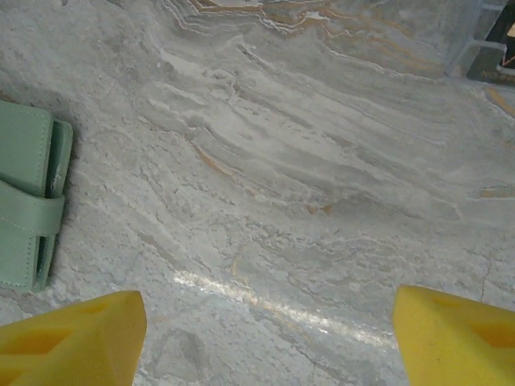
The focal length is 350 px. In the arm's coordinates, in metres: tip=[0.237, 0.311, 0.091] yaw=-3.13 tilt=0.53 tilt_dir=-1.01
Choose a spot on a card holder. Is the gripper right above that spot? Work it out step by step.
Card holder: at (18, 201)
Going straight down, the gripper lands at: (313, 248)
Gap right in the picture: about -0.153 m
Gap up in the picture: about 0.025 m
Picture right, in the arm's axes = (cos(yaw), sin(yaw)) = (cos(-3.13), sin(-3.13)) = (-1.000, -0.012)
Picture up, in the arm's axes = (-sin(yaw), cos(yaw)) = (0.012, -1.000)
Move = gap right * picture right + gap up * picture up = -0.153 * (-1.000, -0.012) + 0.025 * (0.012, -1.000) = (0.153, -0.023) m
Goal = tip + move = (0.237, 0.311) + (0.153, -0.023) = (0.390, 0.288) m
Distance to move = sqrt(0.153^2 + (-0.023)^2) = 0.155 m
Lined up (within 0.02 m)? 0.155 >= 0.02, so no
